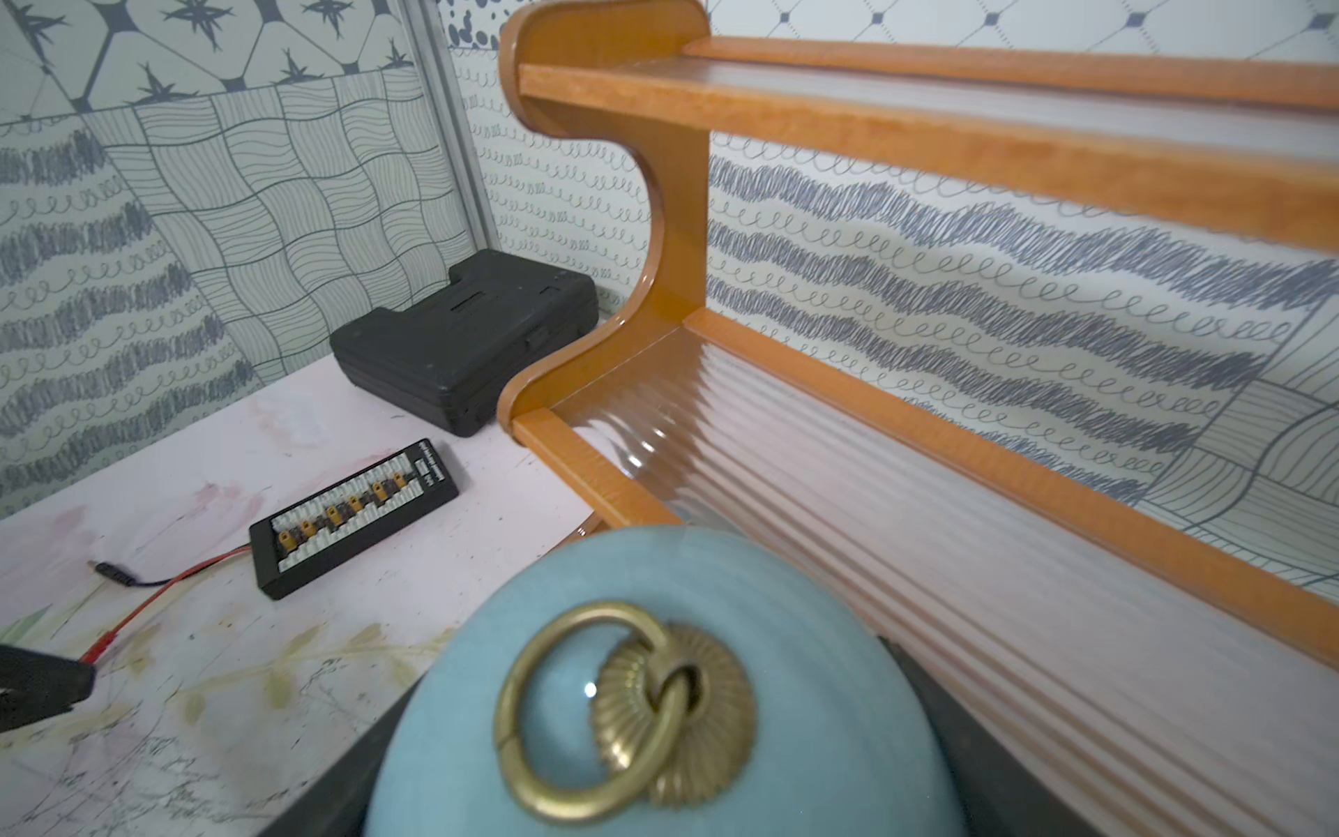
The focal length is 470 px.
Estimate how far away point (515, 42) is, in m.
0.163
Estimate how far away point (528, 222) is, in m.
0.658
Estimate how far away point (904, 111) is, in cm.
9.5
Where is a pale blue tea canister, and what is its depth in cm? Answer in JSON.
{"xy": [750, 690], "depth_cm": 6.2}
